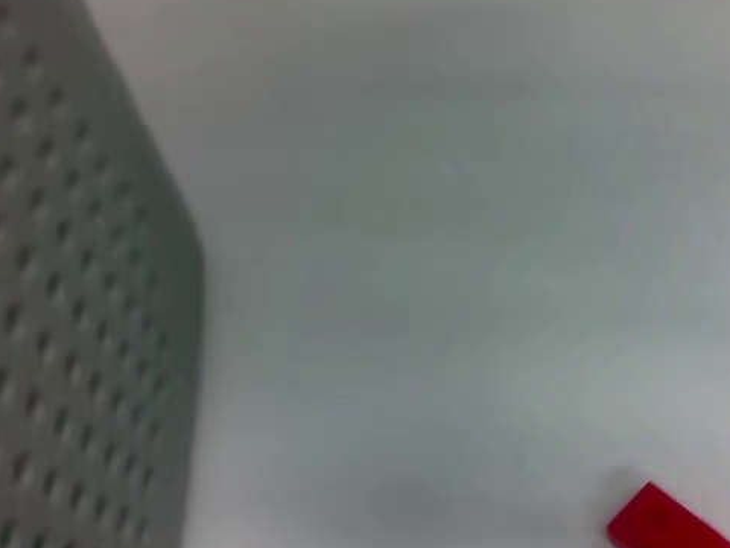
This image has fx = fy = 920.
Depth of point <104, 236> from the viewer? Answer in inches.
approx. 7.0 in
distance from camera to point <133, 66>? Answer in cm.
approx. 29.6 cm
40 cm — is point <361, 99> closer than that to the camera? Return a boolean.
true
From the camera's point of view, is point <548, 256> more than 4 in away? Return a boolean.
true
